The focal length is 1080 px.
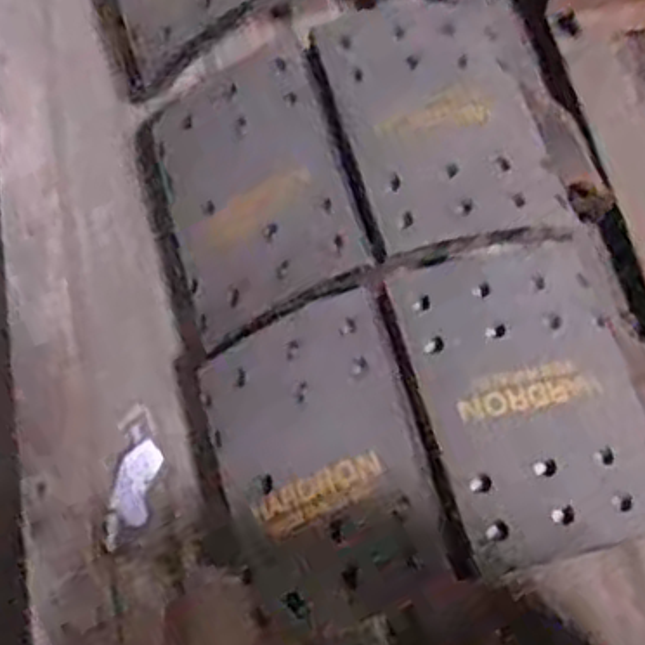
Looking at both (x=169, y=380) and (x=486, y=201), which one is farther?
(x=169, y=380)

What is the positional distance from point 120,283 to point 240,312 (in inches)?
6.05

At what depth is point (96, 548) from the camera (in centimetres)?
77.2

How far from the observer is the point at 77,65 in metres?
0.932

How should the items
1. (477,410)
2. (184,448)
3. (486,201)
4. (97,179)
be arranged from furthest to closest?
1. (97,179)
2. (184,448)
3. (486,201)
4. (477,410)

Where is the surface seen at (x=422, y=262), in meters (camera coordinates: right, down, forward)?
(0.065, -0.039, 0.704)

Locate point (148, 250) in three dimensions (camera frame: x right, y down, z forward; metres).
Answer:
(-0.143, -0.059, 0.875)

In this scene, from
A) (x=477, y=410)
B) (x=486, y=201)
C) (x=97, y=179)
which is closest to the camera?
(x=477, y=410)

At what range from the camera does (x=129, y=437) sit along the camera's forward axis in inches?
31.60

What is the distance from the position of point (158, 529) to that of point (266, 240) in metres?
0.224

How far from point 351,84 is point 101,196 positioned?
0.255 meters

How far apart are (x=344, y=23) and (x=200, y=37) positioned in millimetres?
120

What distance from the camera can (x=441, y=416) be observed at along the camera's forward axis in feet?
2.168

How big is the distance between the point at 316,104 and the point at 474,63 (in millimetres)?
124

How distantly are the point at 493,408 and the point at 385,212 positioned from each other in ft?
0.497

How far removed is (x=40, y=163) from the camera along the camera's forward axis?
34.67 inches

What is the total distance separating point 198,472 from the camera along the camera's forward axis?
0.811 metres

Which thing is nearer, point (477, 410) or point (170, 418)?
point (477, 410)

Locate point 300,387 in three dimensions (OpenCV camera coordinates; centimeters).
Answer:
(-1.4, 4.3, 70.8)

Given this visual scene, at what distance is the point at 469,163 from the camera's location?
29.15 inches

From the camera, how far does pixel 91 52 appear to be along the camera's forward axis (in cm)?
94.2

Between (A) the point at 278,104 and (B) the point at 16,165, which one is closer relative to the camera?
(A) the point at 278,104

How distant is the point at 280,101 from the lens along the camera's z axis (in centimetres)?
76.2
